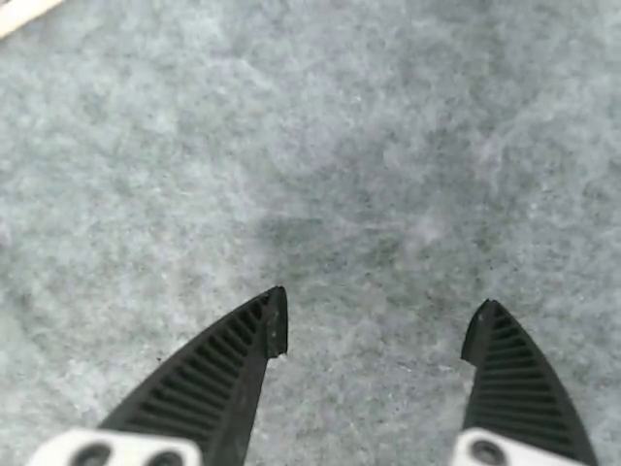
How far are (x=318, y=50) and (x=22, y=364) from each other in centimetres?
12.6

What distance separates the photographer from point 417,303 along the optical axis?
0.128m

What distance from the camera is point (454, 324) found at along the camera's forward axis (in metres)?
0.129

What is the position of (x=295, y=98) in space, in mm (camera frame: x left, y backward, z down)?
(7, -119, -37)

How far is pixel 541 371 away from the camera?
9.2cm

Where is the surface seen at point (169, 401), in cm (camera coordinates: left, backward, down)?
(2.8, -8.3, 3.2)

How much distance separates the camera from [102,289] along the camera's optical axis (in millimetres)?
128

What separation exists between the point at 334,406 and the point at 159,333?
57 mm

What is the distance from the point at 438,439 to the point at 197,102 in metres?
0.122

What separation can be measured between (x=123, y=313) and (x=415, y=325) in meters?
0.086

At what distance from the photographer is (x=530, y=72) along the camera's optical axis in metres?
0.117

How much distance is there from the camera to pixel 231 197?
0.123 meters

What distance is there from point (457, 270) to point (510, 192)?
0.026m

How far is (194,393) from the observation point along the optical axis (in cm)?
8.5

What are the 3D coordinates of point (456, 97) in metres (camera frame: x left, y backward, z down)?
(-0.037, -0.118, -0.037)

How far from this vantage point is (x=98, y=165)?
0.123 meters

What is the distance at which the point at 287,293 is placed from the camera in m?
0.128
